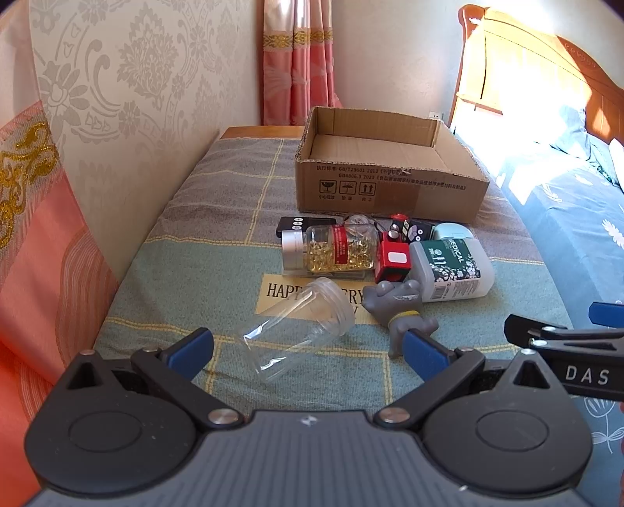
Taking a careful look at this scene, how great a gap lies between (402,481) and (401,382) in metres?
0.21

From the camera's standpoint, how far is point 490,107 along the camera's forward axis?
1113 millimetres

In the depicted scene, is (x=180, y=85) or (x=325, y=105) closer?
(x=180, y=85)

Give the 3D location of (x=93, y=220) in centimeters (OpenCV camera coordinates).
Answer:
(-22.7, -4.3, 24.2)

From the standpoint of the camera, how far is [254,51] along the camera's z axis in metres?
0.76

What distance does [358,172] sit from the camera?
0.33m

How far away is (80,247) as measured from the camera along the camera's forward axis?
223mm

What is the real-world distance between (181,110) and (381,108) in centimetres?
132.6

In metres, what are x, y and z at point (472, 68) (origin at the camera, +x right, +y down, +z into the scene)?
(0.811, -0.956, 1.026)

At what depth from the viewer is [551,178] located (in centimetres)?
75.6

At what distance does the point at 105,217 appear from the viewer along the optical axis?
0.26m

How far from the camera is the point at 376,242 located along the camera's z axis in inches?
10.74

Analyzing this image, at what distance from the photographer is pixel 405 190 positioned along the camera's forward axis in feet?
1.11

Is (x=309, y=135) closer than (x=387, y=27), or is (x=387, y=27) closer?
(x=309, y=135)

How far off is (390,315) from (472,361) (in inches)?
6.43

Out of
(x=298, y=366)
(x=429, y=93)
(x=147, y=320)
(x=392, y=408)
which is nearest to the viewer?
(x=392, y=408)

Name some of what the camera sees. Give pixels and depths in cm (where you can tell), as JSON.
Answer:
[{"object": "pink curtain", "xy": [296, 59], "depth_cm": 80.5}, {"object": "white-green MEDICAL container", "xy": [452, 269], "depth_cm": 25.9}, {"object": "open cardboard box", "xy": [390, 183], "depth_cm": 33.3}, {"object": "red cube", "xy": [393, 265], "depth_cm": 25.8}, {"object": "clear empty jar", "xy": [296, 332]}, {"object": "wallpapered wall", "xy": [117, 98], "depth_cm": 23.9}]

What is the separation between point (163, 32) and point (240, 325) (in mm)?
416
